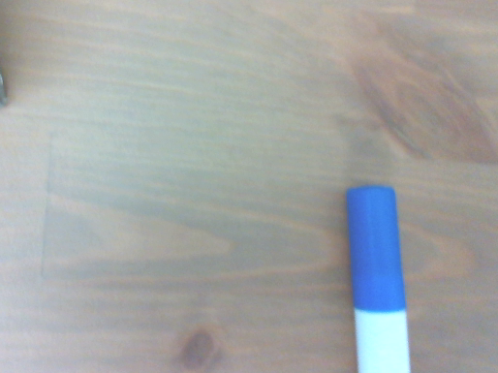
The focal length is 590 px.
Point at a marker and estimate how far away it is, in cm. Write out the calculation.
Position in the image: (380, 317)
Opposite edges: (353, 291), (403, 287)
Span in pixels = sqrt((403 - 353)^2 + (291 - 287)^2) = 50 px
True span: about 1.5 cm
Distance = focal length * true span / span in pixels = 590 * 1.5 / 50 = 17.7 cm
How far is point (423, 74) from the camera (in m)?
0.204
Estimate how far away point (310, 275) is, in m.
0.196
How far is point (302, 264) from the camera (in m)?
0.196
